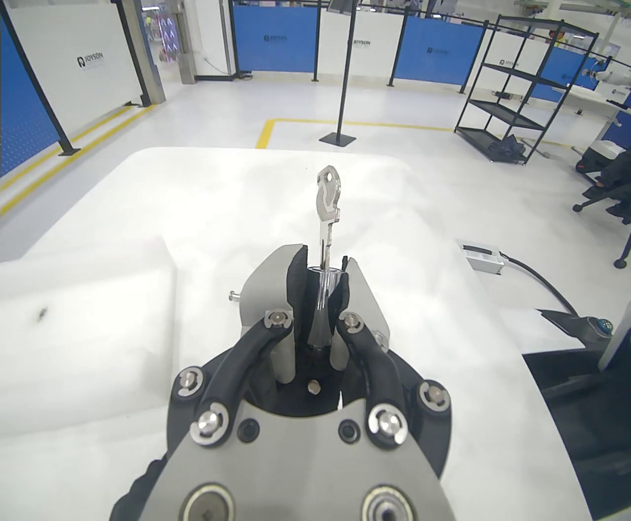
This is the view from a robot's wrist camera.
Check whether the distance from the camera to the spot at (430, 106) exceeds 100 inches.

yes

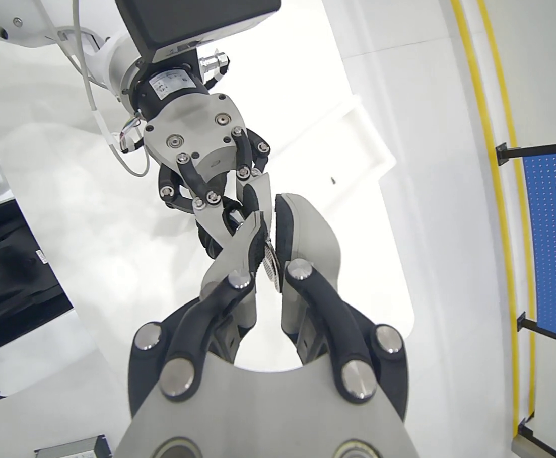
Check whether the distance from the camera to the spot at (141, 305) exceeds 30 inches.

no

